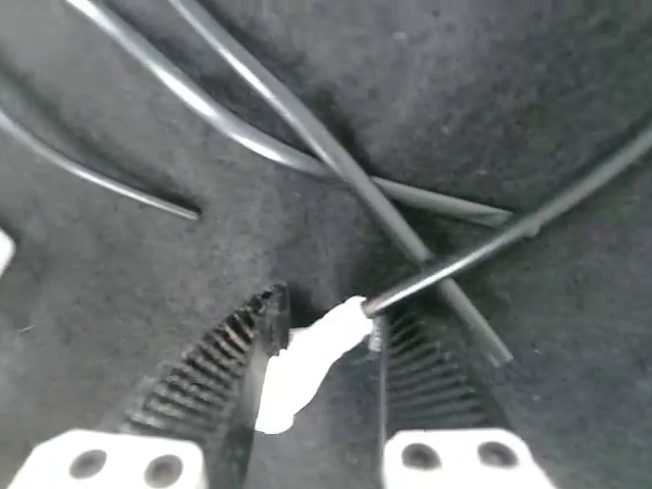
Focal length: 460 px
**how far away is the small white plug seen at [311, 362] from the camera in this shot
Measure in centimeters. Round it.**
around 11 cm

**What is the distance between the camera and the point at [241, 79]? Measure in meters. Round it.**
around 0.10 m

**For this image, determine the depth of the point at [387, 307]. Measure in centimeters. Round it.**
around 11 cm

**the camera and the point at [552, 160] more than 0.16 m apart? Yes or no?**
no

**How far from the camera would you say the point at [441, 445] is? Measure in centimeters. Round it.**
around 7 cm

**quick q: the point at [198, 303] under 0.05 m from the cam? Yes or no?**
no

